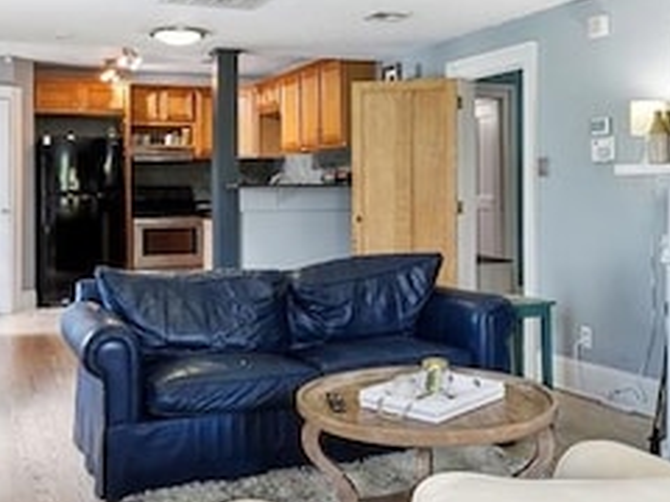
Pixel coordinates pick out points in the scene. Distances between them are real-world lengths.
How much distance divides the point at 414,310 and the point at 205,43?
10.4ft

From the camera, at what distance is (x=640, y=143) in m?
4.43

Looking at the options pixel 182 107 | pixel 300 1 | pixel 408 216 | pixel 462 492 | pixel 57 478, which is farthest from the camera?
pixel 182 107

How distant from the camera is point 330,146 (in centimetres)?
735

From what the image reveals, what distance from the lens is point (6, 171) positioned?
7229mm

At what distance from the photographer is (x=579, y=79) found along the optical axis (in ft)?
15.9

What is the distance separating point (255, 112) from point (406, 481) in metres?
5.94

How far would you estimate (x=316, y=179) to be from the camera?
25.8 feet

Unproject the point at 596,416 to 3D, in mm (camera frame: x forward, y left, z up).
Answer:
(4482, -1356, -843)

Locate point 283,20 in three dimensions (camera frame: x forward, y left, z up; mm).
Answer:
(5404, 341, 1538)

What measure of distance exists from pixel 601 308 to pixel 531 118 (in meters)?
1.29

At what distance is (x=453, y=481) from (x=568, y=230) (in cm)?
433

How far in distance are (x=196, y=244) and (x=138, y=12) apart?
3.40m

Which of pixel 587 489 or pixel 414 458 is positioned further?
pixel 414 458

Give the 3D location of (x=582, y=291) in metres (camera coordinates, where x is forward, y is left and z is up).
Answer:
(4.93, -1.44, -0.22)

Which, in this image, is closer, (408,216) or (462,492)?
(462,492)

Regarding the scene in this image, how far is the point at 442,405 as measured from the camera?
2.65 m

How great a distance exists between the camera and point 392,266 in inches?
161

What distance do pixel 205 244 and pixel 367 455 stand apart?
4774 millimetres

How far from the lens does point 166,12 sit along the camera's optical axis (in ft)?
16.6

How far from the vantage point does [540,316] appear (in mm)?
4395

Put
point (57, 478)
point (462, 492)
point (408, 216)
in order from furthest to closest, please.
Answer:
point (408, 216) → point (57, 478) → point (462, 492)

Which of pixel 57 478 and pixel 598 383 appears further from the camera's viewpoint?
pixel 598 383
